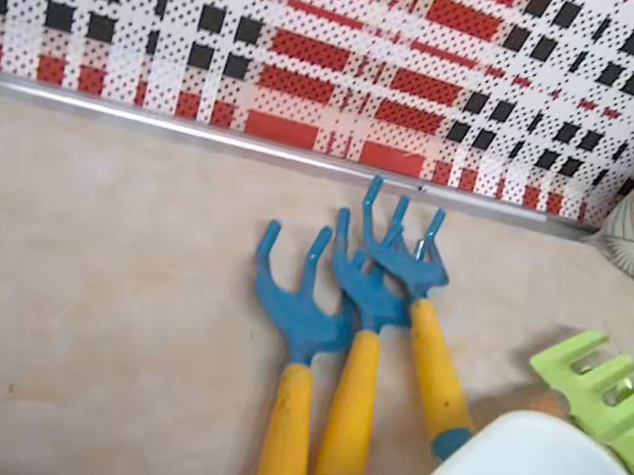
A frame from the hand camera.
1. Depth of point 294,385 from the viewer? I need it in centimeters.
Maybe 34.0 cm.
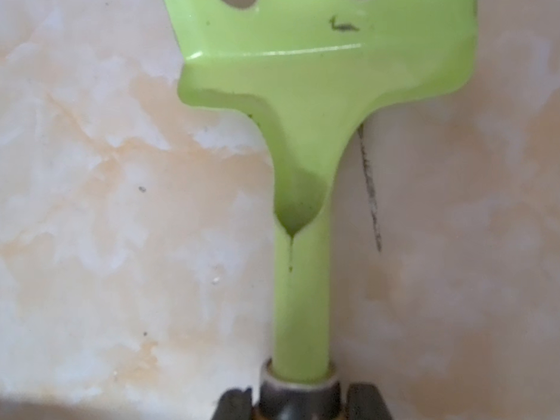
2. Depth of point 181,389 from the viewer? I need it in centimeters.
Maybe 12.2 cm.
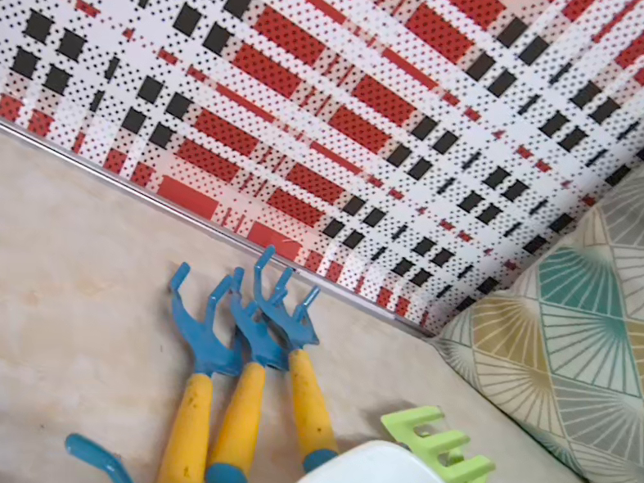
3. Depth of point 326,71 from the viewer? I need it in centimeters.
Maybe 54.7 cm.
